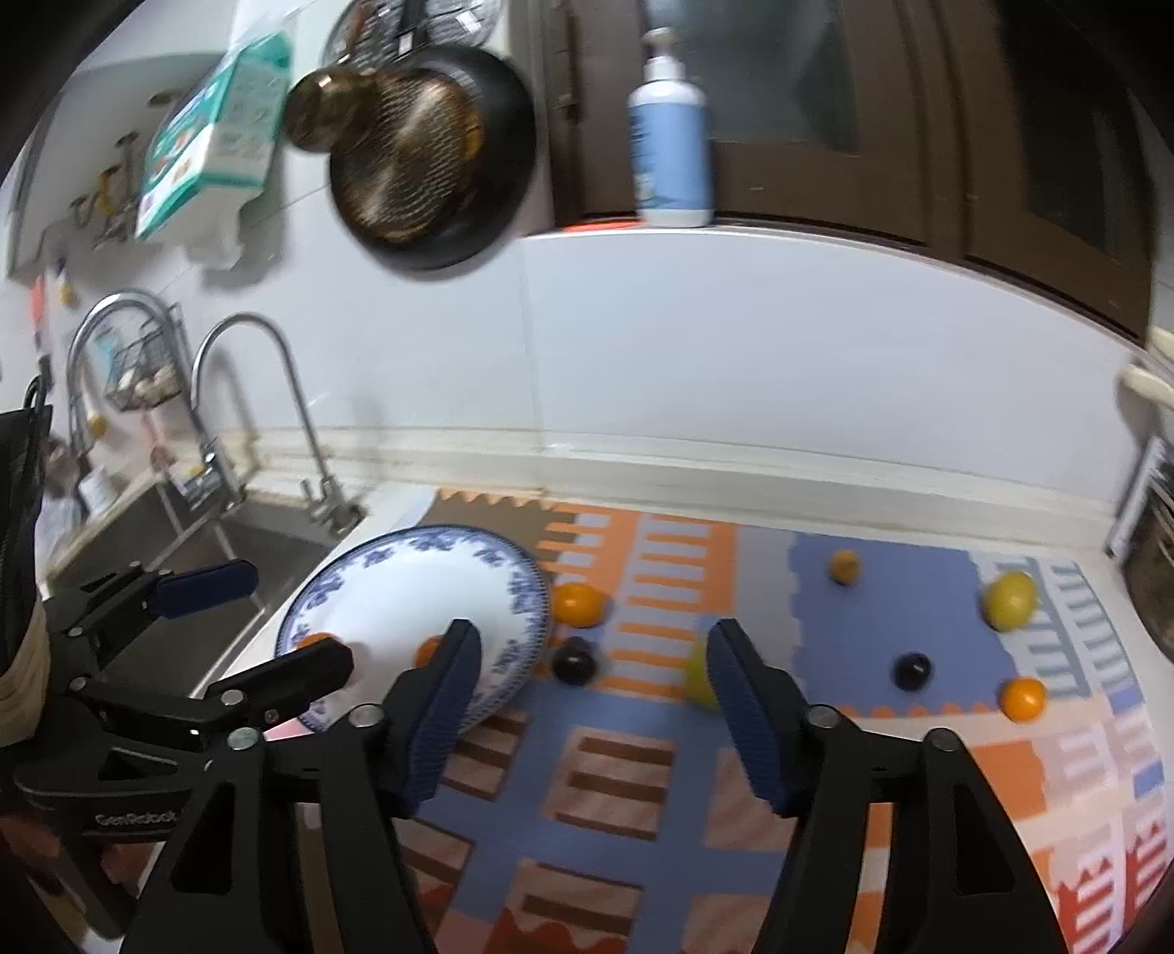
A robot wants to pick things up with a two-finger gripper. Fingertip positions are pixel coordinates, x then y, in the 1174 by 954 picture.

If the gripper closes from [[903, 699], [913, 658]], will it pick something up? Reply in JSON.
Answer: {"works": true}

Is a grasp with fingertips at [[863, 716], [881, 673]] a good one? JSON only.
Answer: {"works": false, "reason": "misses"}

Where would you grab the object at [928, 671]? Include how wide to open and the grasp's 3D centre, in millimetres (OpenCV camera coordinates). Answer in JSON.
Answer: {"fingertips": [[897, 712], [918, 647]], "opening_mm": 61, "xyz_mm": [208, 114, 229]}

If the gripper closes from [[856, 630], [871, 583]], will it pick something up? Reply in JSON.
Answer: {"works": false, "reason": "misses"}

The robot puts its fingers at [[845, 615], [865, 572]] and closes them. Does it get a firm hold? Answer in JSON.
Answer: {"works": false, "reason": "slips"}

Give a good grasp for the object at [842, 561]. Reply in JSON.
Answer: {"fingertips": [[804, 575], [878, 575]]}

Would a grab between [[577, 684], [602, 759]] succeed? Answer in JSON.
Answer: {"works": false, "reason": "finger_hits_object"}

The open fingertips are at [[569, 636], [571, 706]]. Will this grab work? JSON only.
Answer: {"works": true}

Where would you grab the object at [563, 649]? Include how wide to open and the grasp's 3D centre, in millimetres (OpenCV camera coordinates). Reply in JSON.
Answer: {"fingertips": [[546, 704], [605, 637]], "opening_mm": 63, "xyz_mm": [-10, 102, 270]}

